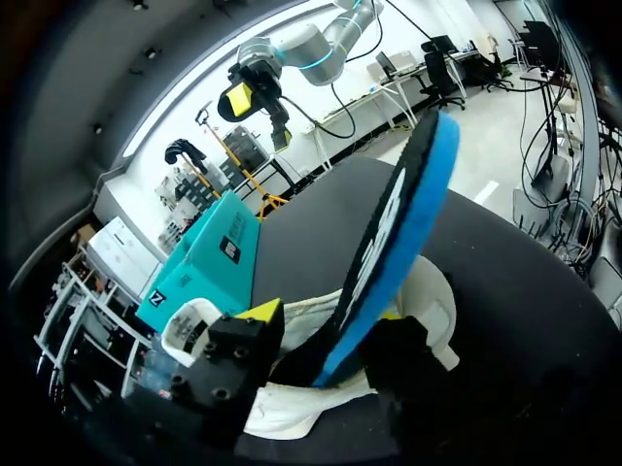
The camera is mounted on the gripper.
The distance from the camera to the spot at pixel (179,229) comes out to 9.7 ft.
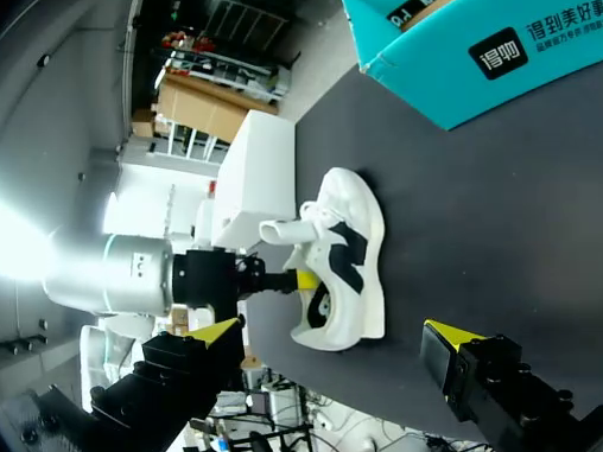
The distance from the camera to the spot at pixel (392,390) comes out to 1.0 ft.
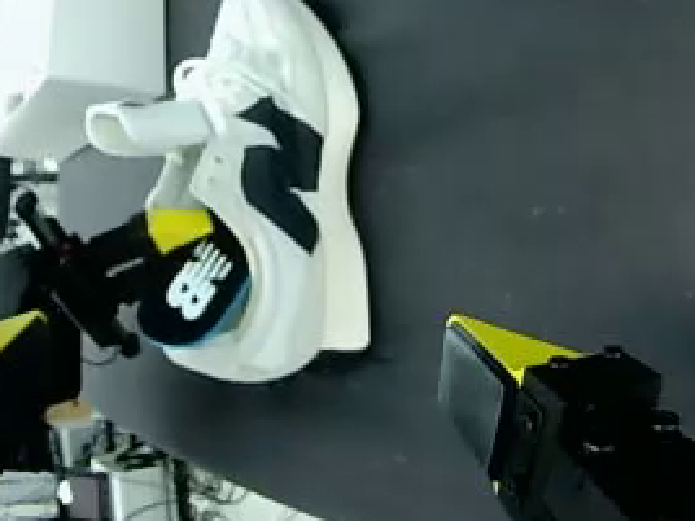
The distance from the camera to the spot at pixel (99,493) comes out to 5.9 ft.
